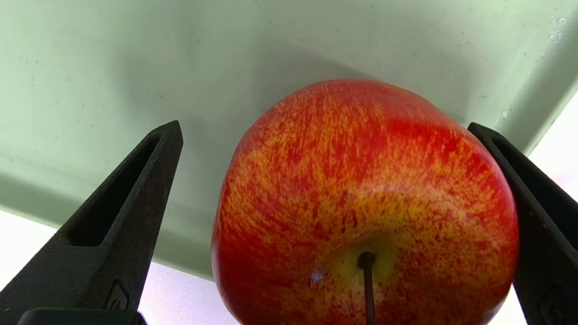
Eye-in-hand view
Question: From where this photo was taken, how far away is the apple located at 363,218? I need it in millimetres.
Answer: Its depth is about 74 millimetres.

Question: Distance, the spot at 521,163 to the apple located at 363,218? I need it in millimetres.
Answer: About 50 millimetres apart.

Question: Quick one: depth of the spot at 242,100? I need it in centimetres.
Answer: Its depth is about 13.5 centimetres.

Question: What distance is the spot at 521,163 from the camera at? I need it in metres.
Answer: The spot at 521,163 sits about 0.094 metres away.

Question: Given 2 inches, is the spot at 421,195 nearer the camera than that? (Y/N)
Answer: N

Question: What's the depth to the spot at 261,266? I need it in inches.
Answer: I'd estimate 3.1 inches.

